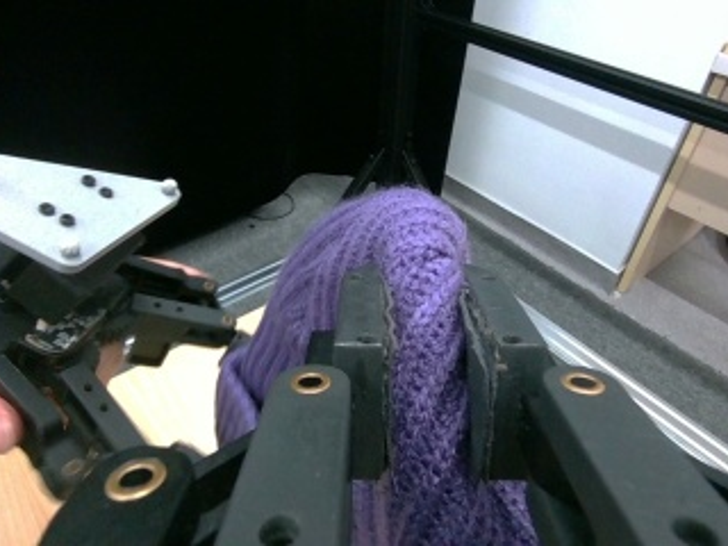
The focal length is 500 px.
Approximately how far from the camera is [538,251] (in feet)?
5.381

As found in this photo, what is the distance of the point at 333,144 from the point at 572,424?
5.865ft

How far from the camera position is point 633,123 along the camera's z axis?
1.241 metres

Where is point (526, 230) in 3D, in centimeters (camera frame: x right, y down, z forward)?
(55.2, -14.3, 165.8)

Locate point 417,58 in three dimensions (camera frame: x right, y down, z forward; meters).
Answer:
(0.146, -0.583, 1.333)

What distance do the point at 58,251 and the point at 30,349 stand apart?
4.5cm

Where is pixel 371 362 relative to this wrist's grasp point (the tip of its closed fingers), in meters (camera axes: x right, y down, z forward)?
(-0.011, 0.007, -0.036)

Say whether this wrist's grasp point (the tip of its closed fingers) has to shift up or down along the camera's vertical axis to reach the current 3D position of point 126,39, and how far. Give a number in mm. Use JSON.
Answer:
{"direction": "up", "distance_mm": 551}

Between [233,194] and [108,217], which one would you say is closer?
[108,217]

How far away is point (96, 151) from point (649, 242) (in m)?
1.509

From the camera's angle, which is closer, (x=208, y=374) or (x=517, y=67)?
(x=208, y=374)

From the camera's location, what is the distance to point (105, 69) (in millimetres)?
1168

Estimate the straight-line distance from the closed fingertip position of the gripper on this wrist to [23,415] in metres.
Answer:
0.154

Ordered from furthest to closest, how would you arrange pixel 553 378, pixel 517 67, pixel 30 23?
1. pixel 517 67
2. pixel 30 23
3. pixel 553 378

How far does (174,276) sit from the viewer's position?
0.243m

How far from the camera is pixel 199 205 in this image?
1574mm

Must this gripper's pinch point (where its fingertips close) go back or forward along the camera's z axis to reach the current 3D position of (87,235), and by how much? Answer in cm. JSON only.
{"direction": "forward", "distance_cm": 6.8}

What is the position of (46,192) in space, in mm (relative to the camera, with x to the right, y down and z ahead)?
(-113, -29, 179)

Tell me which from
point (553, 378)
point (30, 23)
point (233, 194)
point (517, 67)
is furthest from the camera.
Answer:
point (233, 194)

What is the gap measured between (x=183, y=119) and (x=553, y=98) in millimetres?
1042

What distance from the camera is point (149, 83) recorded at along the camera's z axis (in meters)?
1.250

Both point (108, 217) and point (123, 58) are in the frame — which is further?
point (123, 58)

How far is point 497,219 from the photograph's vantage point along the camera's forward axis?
1742mm

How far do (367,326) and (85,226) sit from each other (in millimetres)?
144

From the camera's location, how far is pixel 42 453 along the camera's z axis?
0.580 ft

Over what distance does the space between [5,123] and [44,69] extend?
0.149 meters

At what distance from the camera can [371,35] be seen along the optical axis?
63.22 inches
